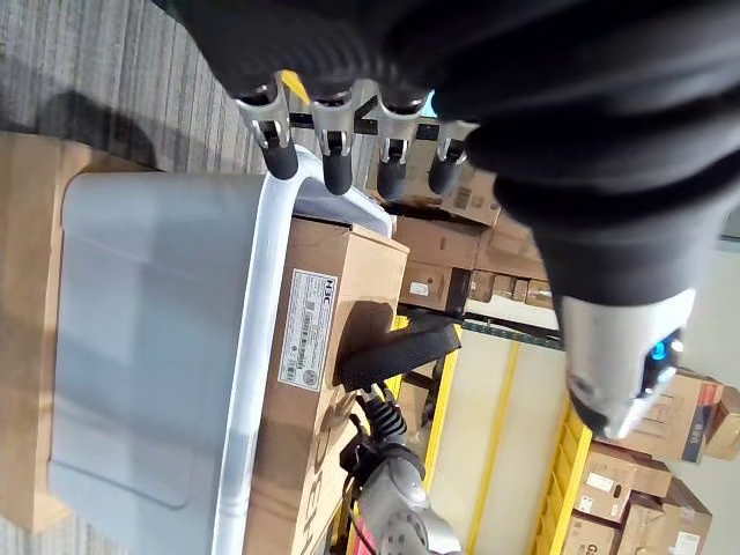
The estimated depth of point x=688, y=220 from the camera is 7.1 centimetres.
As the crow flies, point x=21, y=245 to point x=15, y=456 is 24.9 centimetres.
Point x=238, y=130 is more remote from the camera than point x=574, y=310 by 77.5 centimetres.
